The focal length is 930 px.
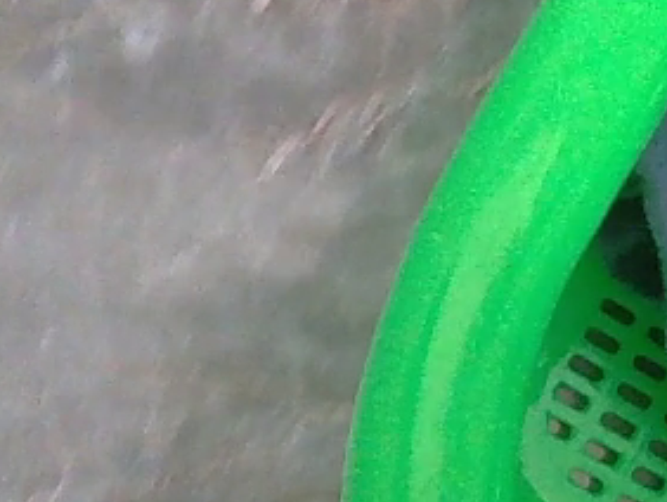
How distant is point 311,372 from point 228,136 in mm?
47

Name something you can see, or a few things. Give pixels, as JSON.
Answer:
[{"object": "green basket", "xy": [467, 382]}]

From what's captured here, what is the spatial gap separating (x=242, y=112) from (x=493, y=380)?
11.1cm

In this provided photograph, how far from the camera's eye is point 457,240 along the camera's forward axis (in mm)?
81

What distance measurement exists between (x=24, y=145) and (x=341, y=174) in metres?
0.057

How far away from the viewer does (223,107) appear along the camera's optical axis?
7.20 inches

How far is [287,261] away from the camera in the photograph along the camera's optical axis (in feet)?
0.595

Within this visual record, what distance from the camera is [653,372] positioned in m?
0.160

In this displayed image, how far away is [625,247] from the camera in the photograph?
0.158 metres

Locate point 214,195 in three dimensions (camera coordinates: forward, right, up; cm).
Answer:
(18.1, -2.2, 1.0)

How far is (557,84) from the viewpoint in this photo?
0.081 metres

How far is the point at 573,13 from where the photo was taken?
0.267 ft

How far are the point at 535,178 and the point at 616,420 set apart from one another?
3.68 inches

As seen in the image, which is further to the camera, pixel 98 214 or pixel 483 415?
pixel 98 214

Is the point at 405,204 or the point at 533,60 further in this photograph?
the point at 405,204

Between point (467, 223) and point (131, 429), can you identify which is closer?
point (467, 223)

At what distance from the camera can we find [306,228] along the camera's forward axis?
0.182m

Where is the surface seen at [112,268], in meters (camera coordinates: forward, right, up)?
(0.178, -0.040, -0.004)
